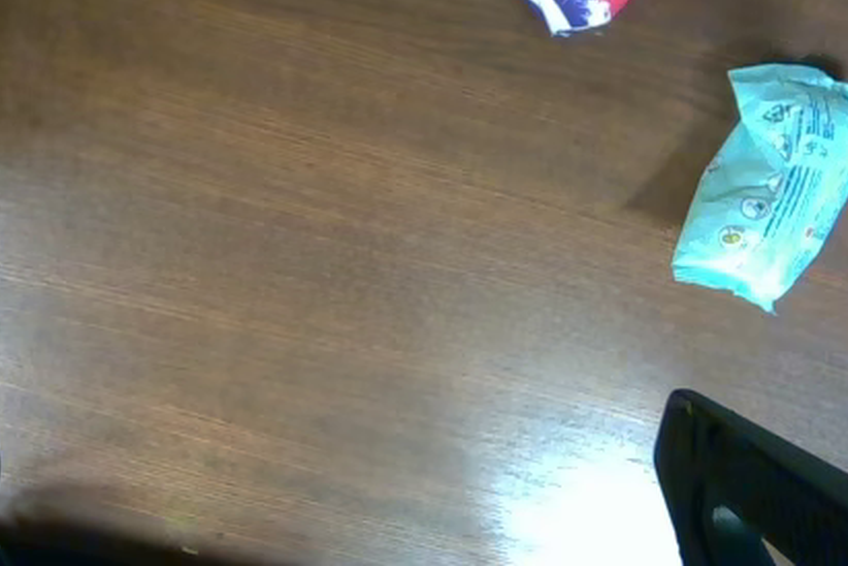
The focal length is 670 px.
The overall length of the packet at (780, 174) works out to 0.122 m.
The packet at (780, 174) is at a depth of 0.333 m.
